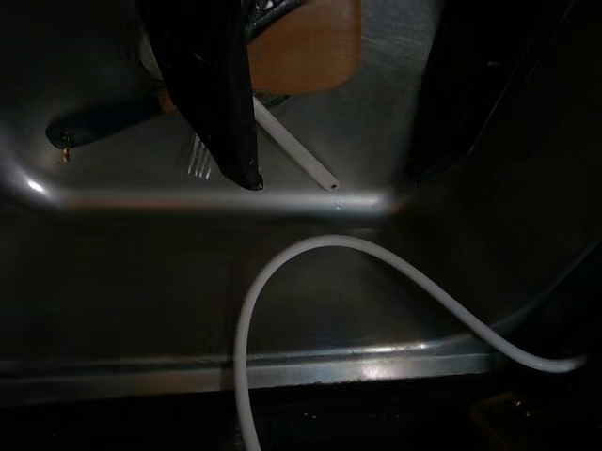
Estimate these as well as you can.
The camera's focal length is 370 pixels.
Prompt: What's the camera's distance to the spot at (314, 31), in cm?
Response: about 31.5 centimeters

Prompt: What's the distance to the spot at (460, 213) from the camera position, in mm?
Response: about 390 millimeters

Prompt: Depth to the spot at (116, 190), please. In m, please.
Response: about 0.398 meters

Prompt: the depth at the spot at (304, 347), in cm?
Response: about 31.6 centimeters

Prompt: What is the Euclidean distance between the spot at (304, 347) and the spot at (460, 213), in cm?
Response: about 21.6 centimeters

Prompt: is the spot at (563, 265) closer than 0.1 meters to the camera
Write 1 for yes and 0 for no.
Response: 0

